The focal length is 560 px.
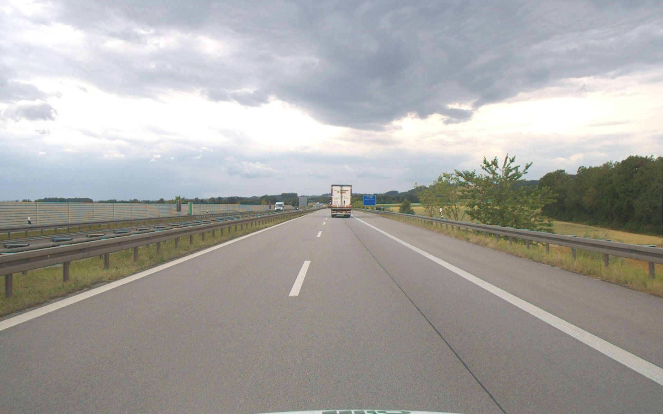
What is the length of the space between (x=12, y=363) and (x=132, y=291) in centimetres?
448

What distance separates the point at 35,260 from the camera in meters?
9.28

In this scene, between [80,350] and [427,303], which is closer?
[80,350]

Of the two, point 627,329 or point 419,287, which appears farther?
point 419,287

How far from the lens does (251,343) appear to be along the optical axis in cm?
615

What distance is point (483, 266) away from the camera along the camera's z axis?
1424cm

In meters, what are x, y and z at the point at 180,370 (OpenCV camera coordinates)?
(-1.47, 1.50, 5.26)

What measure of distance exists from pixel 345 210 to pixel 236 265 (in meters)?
56.0

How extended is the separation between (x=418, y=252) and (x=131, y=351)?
1348 cm

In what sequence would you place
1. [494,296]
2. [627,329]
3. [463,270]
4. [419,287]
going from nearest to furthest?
[627,329] < [494,296] < [419,287] < [463,270]

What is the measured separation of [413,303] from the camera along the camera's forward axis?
8753mm

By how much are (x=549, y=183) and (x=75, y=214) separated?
1428 inches

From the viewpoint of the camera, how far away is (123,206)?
56952mm

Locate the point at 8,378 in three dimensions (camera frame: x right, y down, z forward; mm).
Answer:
(-2894, 1464, 4905)

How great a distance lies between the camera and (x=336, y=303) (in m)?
8.70

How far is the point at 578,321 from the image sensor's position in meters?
7.56

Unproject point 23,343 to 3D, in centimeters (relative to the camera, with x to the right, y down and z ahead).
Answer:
(-346, 148, 616)

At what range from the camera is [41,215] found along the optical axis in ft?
131

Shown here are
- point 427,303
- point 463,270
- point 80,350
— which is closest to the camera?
point 80,350

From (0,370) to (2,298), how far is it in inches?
167

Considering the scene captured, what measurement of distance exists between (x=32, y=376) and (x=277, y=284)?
6.15 m

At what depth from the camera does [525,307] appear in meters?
8.48
